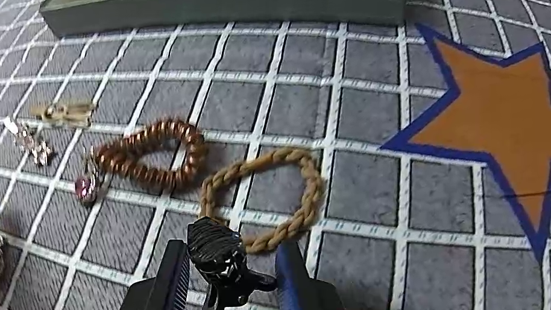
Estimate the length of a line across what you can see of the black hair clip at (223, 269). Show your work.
Real span ≈ 3.2 cm
Endpoints: (197, 220), (242, 305)
Span in the image = √((242 - 197)² + (305 - 220)²) = 96 px
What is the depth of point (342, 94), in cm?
19.9
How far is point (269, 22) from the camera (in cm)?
24.5
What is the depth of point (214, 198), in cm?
17.9
